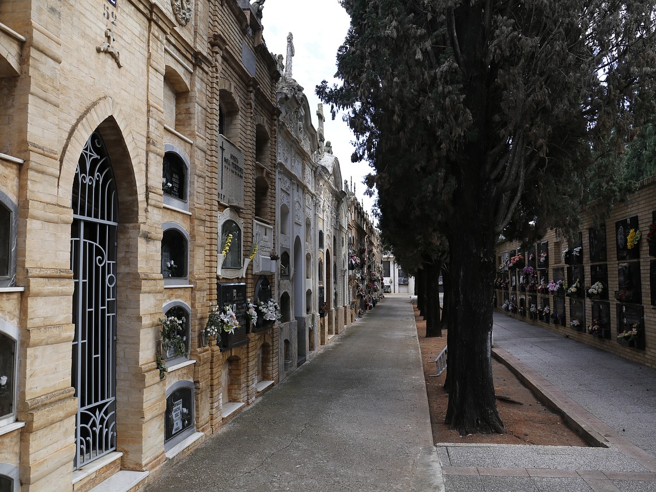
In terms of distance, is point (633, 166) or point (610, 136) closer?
point (610, 136)

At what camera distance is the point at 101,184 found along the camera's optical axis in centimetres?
608

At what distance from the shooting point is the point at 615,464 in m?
6.38

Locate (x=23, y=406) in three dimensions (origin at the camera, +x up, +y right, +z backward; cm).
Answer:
(-142, -269, -431)

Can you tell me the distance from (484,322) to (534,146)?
3143 mm

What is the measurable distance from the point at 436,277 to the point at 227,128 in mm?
17593

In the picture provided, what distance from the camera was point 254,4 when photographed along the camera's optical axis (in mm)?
11399

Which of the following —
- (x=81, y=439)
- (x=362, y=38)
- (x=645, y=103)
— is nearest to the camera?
(x=81, y=439)

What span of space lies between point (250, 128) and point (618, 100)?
7041 mm

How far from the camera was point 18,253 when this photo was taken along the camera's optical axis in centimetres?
436

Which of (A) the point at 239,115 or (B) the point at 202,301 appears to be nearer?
(B) the point at 202,301

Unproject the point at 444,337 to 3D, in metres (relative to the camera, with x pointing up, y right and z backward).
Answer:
(-4.29, 5.48, -23.02)

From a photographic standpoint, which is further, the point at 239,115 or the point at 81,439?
the point at 239,115

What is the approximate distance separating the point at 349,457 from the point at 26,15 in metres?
6.61

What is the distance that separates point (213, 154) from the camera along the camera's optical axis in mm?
8492

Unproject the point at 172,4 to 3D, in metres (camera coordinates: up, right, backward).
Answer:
(3.62, -2.32, -7.30)

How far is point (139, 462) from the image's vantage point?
6057 mm

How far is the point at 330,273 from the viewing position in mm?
23813

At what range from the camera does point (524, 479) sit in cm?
607

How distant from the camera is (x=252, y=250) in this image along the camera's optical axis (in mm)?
10774

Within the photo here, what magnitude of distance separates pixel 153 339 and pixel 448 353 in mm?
6577

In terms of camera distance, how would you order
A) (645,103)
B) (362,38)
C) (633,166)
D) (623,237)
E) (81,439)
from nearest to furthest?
(81,439), (645,103), (362,38), (623,237), (633,166)

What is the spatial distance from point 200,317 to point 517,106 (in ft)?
20.3
